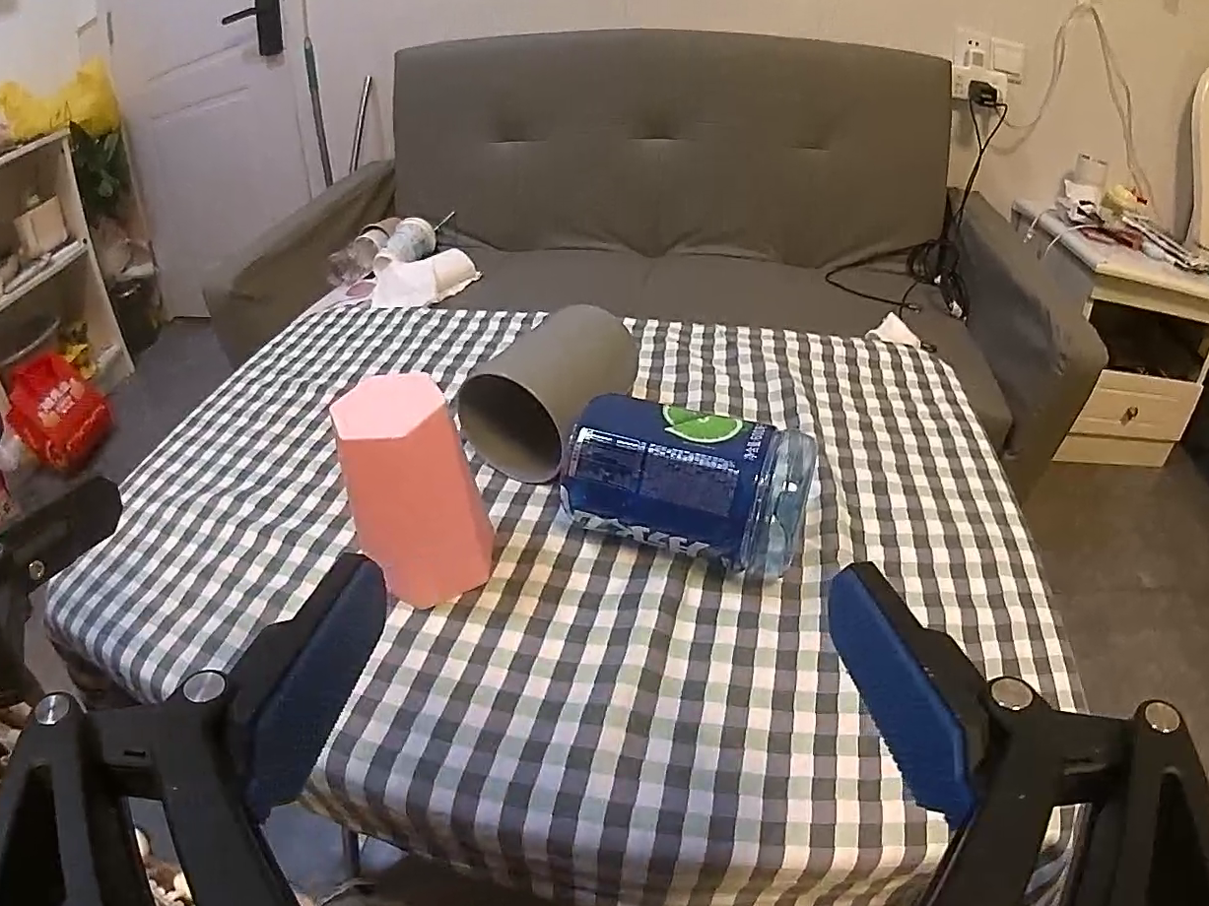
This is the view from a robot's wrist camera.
From the viewpoint of someone facing the lens, which side is the grey cup on when compared to the blue bottle at [721, 487], left or right?
right
Dragging a cursor across the photo from the right edge to the left edge, which would it pass first, the grey cup or the blue bottle at [721, 487]?
the blue bottle
